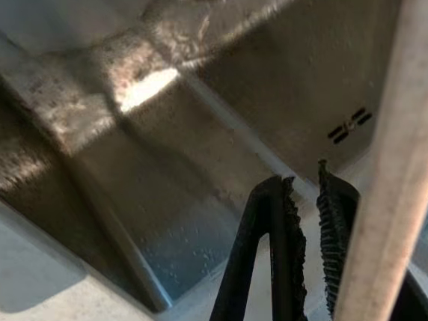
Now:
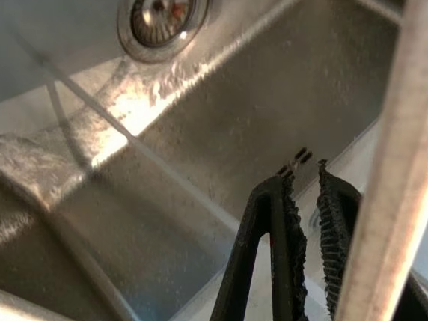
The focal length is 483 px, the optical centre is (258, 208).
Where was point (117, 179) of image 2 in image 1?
[147, 128]
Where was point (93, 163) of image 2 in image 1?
[124, 107]
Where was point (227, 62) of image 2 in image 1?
[281, 11]
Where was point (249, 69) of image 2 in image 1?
[305, 20]
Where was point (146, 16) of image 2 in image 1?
out of view
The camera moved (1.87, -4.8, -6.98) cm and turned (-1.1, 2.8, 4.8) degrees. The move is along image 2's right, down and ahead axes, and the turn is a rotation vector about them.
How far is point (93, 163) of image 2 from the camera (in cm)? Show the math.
Match in image 1: (124, 107)
Lens distortion: small
With the camera's turn undone = (124, 107) rotated by (1.1, -2.8, -4.8) degrees = (89, 108)
Shift in y = 108 - 163 = -55 px
Pixels from centre = 108 - 208 = -100 px
Depth = (focal length * move down - pixels from centre * move ahead) / shift = (483 * (-4.8) - (-100) * (-6.98)) / (-55) = (-2318.4 - 698) / (-55) = -3016.4 / (-55) = 54.8 cm
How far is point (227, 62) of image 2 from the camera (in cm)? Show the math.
Match in image 1: (281, 11)
Lens distortion: small
With the camera's turn undone = (281, 11) rotated by (1.1, -2.8, -4.8) degrees = (240, 0)
Shift in y = 0 - 62 = -62 px
Pixels from centre = 0 - 208 = -208 px
Depth = (focal length * move down - pixels from centre * move ahead) / shift = (483 * (-4.8) - (-208) * (-6.98)) / (-62) = (-2318.4 - 1451.84) / (-62) = -3770.24 / (-62) = 60.8 cm
